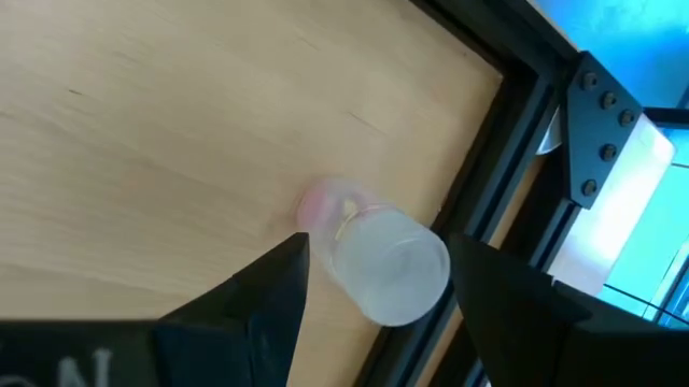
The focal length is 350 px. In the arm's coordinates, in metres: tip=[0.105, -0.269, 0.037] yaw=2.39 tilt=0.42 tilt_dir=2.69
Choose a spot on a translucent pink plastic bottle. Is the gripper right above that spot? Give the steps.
Translucent pink plastic bottle: at (383, 256)
Spot straight below the gripper: (375, 254)
Error right in the image ≈ -0.001 m
Error up in the image ≈ 0.002 m
Image right, in the arm's axes = (cos(yaw), sin(yaw)) = (cos(2.39), sin(2.39)) = (-0.731, 0.683)
Image up, in the arm's axes = (-sin(yaw), cos(yaw)) = (-0.683, -0.731)
Move = error right × image right + error up × image up = -0.001 × (-0.731, 0.683) + 0.002 × (-0.683, -0.731) = (-0.001, -0.002) m
New position = tip + move = (0.105, -0.269) + (-0.001, -0.002) = (0.104, -0.271) m
Length of the move = √((-0.001)² + (-0.002)²) = 0.002 m
Lined up (within 0.02 m)? 0.002 < 0.02, so yes
